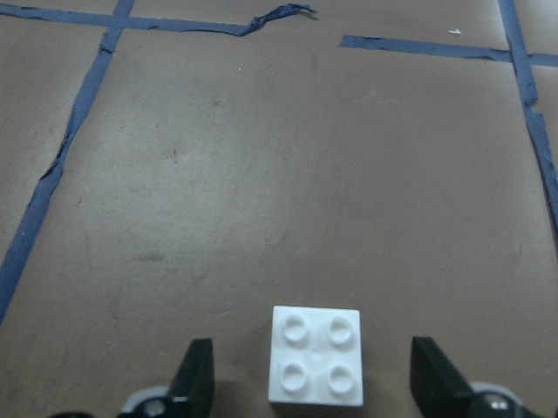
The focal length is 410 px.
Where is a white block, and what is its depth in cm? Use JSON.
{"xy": [316, 361], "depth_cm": 14.0}
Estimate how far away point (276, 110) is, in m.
0.216
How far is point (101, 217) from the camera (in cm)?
18.6
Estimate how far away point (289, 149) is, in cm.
20.5
